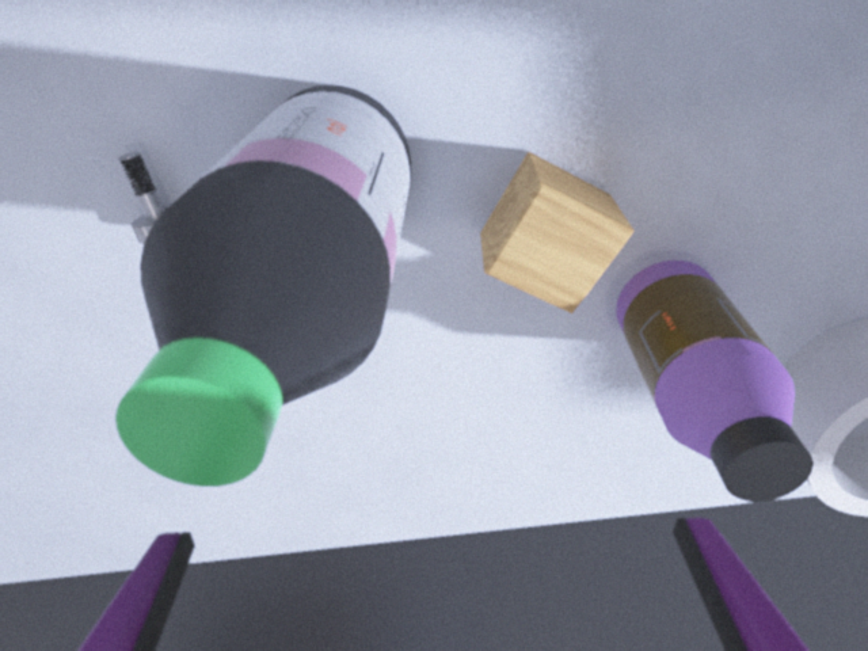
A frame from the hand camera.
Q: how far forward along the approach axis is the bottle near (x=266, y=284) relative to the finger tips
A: Approx. 3.5 centimetres
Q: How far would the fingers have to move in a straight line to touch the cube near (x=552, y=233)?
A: Approx. 14.5 centimetres
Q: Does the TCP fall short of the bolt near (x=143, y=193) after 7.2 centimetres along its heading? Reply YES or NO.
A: YES
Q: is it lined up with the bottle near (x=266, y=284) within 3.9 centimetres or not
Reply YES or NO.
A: NO
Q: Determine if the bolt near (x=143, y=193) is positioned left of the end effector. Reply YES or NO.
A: YES
